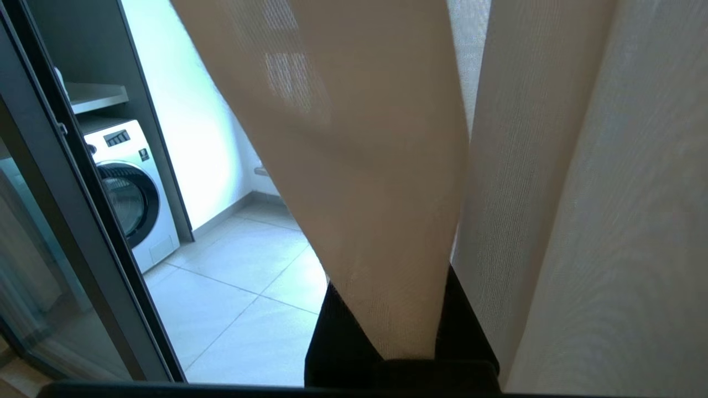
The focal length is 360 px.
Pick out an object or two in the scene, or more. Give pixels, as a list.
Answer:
- cloth (387, 220)

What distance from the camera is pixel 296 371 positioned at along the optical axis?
148.2 cm
